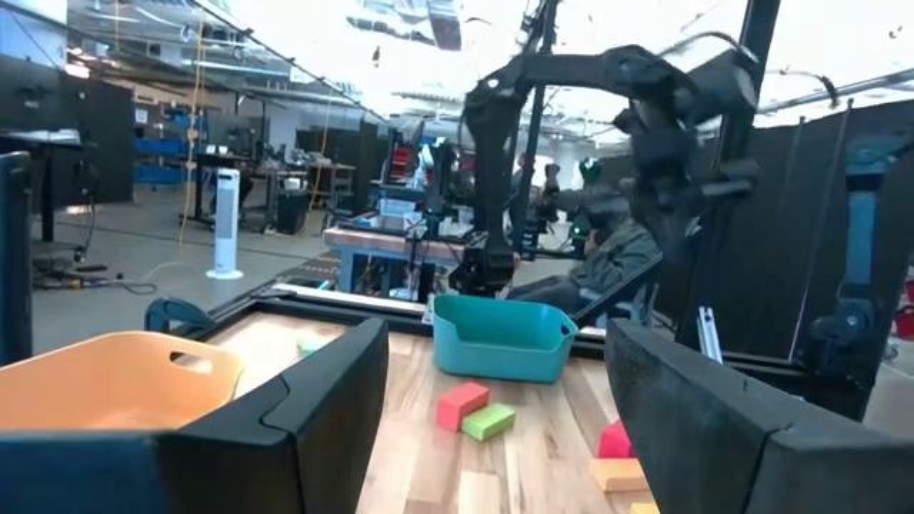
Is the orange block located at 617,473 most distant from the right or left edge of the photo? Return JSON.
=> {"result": "left"}
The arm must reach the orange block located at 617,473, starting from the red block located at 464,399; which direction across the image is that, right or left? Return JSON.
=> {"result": "right"}
